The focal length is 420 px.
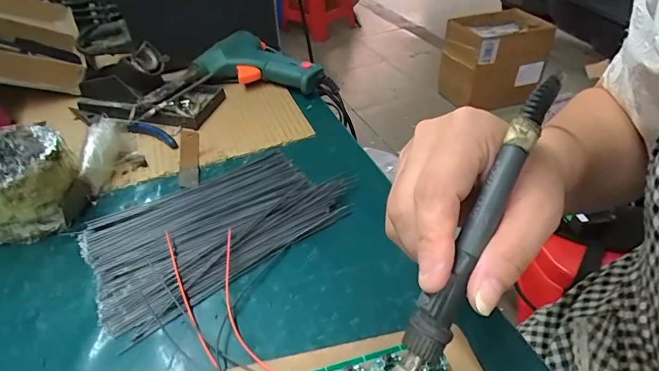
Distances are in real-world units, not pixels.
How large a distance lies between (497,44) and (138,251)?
179.9 cm

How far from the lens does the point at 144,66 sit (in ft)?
1.568

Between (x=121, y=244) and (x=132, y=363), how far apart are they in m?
0.103

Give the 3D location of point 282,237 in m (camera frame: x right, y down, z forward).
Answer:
(-0.036, 0.040, 0.328)

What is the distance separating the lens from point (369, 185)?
36.2 centimetres

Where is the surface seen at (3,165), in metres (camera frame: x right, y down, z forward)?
(-0.262, -0.016, 0.340)

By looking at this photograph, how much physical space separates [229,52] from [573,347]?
47.2cm

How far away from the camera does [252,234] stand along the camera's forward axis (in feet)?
1.075

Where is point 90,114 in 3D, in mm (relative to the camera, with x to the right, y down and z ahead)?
(-275, -82, 487)

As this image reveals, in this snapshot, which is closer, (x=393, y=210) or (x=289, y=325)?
(x=393, y=210)

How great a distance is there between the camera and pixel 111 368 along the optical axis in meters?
0.261

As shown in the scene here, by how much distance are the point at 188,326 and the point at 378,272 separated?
0.134 metres

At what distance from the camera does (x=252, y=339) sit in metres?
0.268

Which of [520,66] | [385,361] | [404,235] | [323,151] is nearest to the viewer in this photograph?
[404,235]

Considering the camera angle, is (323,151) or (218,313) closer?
(218,313)

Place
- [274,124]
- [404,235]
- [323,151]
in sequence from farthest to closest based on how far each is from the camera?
[274,124] → [323,151] → [404,235]

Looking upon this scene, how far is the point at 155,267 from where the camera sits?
0.311 m

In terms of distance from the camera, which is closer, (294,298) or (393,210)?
(393,210)

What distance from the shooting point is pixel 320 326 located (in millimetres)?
271

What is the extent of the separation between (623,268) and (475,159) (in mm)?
275

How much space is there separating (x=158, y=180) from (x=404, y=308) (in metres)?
0.262

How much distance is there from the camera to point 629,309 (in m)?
0.311

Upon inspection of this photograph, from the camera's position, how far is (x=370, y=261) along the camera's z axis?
30.8cm
